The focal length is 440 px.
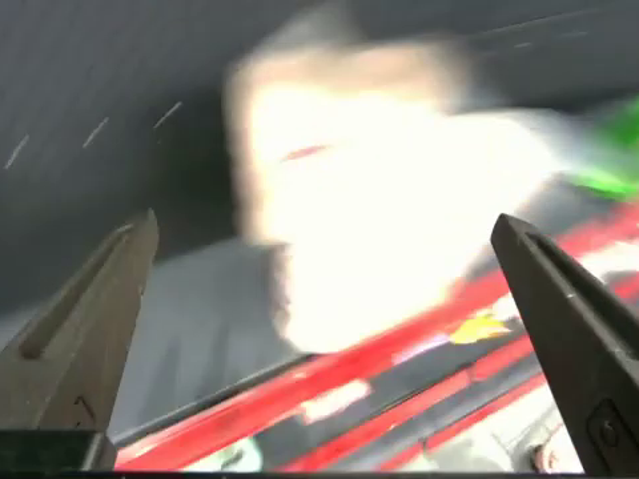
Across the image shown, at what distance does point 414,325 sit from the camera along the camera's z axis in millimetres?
380

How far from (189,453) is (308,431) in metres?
0.41

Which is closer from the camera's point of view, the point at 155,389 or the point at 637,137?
the point at 155,389

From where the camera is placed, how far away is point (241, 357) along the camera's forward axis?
35.2 centimetres

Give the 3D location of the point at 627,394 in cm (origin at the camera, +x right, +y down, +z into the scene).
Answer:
(5.5, 2.8, 8.1)

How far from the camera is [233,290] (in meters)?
0.39

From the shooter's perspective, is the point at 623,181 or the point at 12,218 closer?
the point at 12,218

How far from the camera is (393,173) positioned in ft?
0.85

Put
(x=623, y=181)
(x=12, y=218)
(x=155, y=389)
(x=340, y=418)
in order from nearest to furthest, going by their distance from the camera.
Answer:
1. (x=155, y=389)
2. (x=12, y=218)
3. (x=623, y=181)
4. (x=340, y=418)

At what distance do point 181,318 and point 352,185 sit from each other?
7.84 inches

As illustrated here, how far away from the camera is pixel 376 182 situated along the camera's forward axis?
0.26 metres

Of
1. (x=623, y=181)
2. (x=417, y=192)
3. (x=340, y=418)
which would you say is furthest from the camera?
(x=340, y=418)

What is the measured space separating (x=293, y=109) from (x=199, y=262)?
0.17m

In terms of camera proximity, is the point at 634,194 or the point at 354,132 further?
the point at 634,194

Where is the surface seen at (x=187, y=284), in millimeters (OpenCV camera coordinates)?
(-117, 40, 384)

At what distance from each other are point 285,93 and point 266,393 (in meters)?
0.22

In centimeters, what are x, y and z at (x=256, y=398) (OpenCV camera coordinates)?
(-4.8, 12.2, 33.3)

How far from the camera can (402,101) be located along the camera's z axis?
0.32m

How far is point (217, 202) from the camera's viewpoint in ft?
1.44

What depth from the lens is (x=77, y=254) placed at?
0.39 metres

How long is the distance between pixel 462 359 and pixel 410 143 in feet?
2.18

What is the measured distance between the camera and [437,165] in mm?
266

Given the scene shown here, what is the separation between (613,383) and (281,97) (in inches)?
10.34
